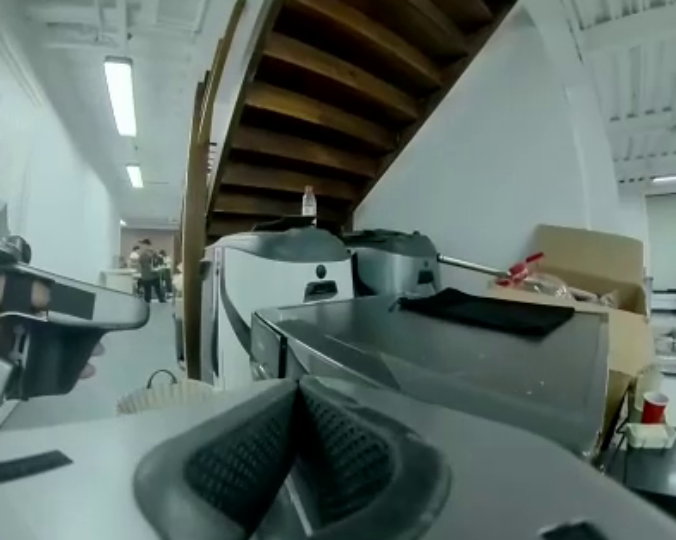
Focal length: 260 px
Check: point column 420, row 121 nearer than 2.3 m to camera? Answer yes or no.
Yes

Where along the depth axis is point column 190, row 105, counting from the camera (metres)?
Approximately 2.100 m

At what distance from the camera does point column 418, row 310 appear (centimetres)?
Approximately 61.9 cm

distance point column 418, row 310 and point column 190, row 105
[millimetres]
Approximately 2875 mm

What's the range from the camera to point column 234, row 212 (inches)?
Approximately 69.3 in

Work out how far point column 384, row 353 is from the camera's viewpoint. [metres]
Approximately 0.337 m

